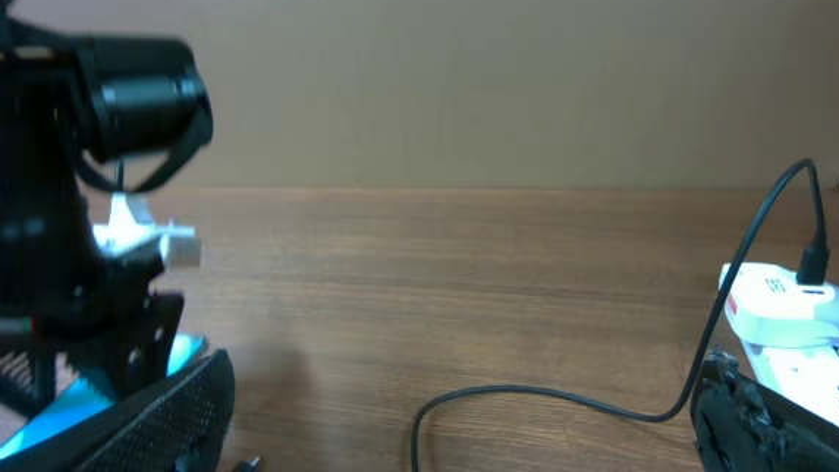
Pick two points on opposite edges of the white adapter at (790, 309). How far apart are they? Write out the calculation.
True size ≈ 4.3 cm
Endpoints: (778, 346), (800, 284)
Apparent size = √((800 - 778)² + (346 - 284)²) = 66 px
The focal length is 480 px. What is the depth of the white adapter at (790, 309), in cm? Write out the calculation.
Distance from the camera = focal length × true size / apparent size = 480 × 4.3 / 66 = 31.3 cm
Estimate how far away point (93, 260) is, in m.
0.25
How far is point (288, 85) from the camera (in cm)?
63.6
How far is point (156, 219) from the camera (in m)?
0.64
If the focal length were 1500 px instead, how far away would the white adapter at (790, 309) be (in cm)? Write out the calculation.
Distance from the camera = focal length × true size / apparent size = 1500 × 4.3 / 66 = 97.7 cm
